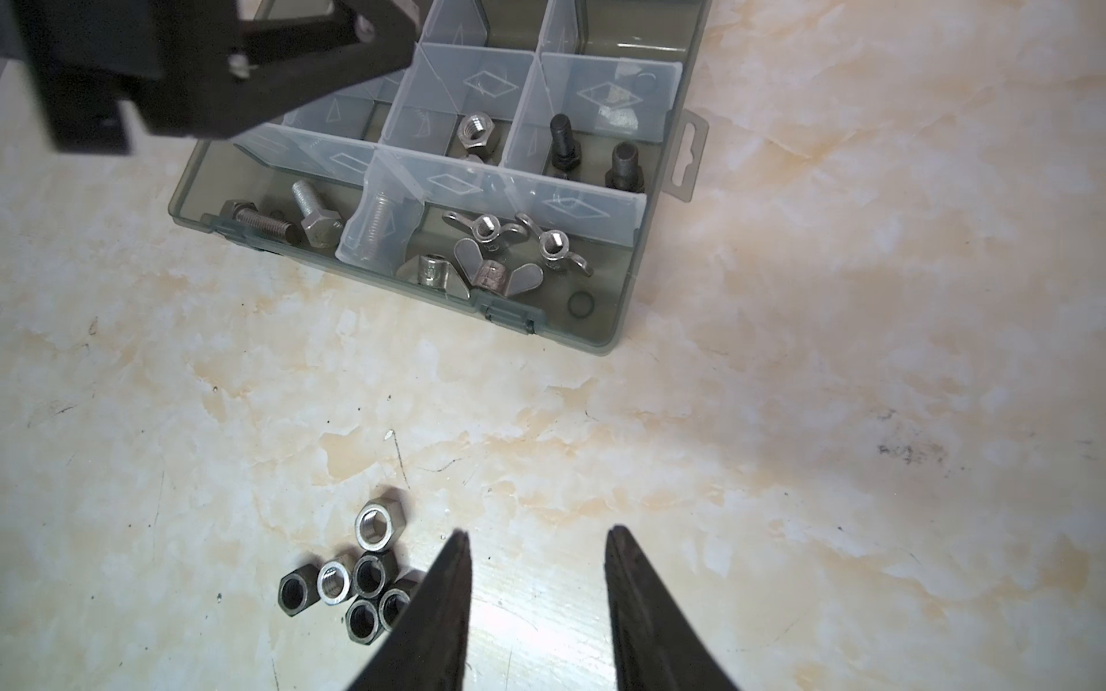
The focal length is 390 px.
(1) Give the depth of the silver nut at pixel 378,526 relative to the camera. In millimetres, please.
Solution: approx. 227 millimetres
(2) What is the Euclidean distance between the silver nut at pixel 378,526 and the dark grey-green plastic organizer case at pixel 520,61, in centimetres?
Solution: approx. 25.6 centimetres
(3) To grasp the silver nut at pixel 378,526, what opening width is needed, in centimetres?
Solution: approx. 2.7 centimetres
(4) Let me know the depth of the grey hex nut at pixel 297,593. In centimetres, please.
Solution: approx. 22.5 centimetres
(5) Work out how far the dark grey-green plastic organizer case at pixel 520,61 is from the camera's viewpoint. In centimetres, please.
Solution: approx. 20.6 centimetres
